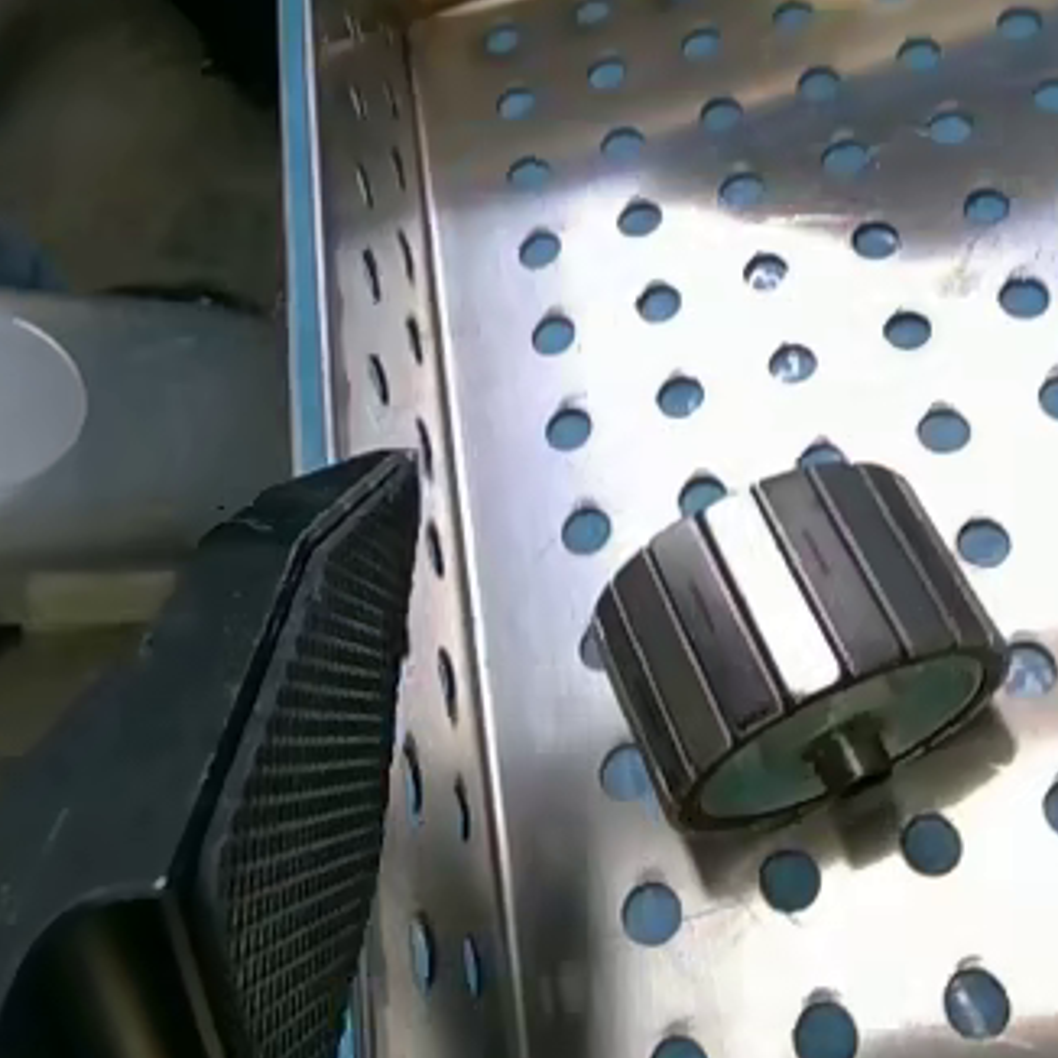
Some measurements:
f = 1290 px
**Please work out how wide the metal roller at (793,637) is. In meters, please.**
0.030 meters

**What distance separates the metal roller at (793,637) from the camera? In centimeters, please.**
About 10.2 centimeters.

